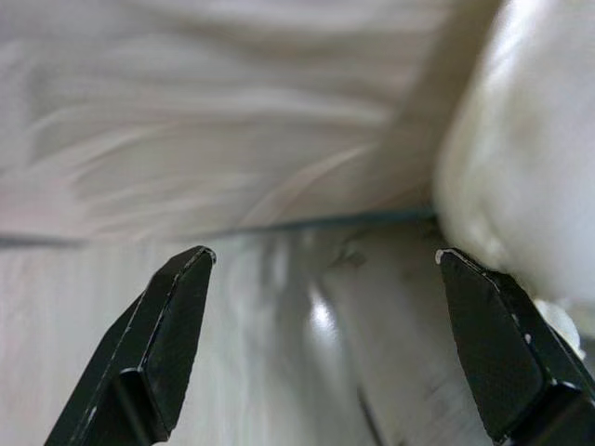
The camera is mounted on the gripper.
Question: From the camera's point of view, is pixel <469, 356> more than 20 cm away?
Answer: no

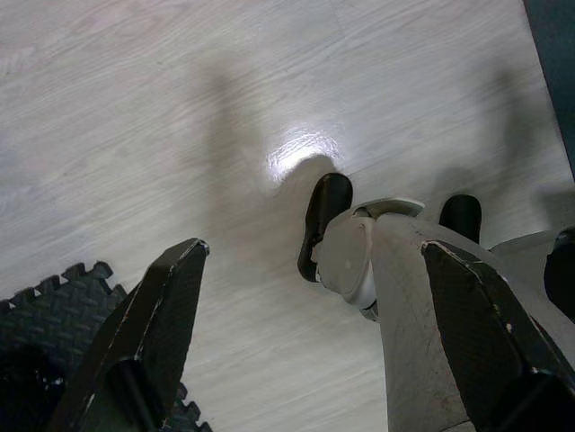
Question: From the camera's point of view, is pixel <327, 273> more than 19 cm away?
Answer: yes

